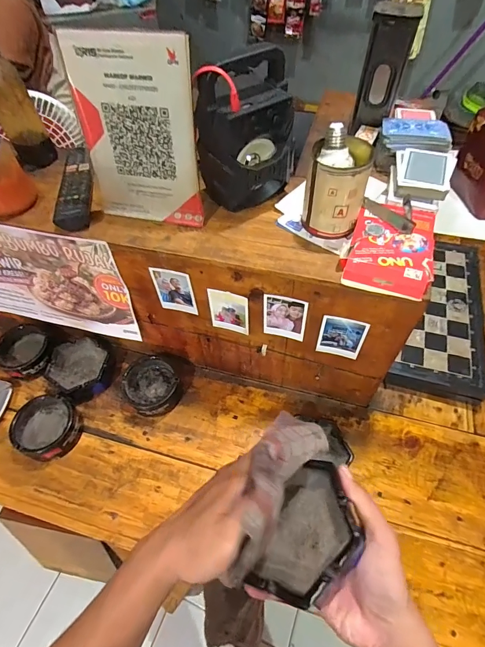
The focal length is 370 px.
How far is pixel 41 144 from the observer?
581 millimetres

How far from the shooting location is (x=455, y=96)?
6.113ft

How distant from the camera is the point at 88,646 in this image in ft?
0.925

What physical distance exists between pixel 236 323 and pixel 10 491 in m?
0.467

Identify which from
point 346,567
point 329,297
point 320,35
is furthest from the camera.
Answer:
point 320,35

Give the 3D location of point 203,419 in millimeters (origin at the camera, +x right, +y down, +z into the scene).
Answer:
(-70, 171, 654)

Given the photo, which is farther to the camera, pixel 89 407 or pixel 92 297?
pixel 89 407

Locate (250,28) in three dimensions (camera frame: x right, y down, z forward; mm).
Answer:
(46, -1620, 2005)

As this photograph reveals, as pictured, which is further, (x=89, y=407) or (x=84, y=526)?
(x=89, y=407)

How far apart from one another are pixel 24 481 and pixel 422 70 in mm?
2448

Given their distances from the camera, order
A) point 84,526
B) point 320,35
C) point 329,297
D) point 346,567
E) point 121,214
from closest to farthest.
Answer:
point 346,567, point 329,297, point 121,214, point 84,526, point 320,35

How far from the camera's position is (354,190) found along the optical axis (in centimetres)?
42.3

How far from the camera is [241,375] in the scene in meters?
0.692

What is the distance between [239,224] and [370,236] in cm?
17.1

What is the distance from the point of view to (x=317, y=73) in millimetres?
2146

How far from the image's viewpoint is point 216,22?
2.091 meters

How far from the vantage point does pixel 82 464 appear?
61.8cm

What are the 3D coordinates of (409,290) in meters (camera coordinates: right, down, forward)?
(0.190, -0.037, 0.415)

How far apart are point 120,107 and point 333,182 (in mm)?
261

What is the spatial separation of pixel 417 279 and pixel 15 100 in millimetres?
605

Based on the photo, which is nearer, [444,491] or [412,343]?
[444,491]

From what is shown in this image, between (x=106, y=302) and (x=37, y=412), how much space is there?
0.247 meters

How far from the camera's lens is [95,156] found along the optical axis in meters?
0.472
